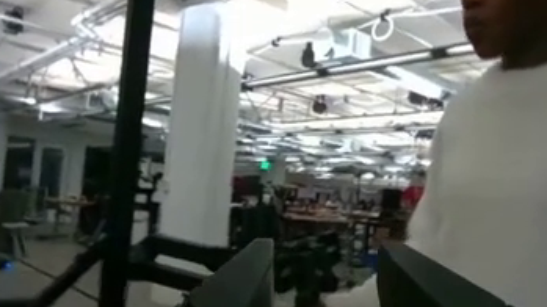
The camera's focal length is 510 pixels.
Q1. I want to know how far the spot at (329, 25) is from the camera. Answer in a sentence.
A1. The spot at (329, 25) is at a depth of 471 centimetres.

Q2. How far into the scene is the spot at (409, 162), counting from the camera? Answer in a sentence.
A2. The spot at (409, 162) is at a depth of 548 centimetres.

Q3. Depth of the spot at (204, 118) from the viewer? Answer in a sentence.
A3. Looking through the camera, the spot at (204, 118) is about 427 centimetres away.

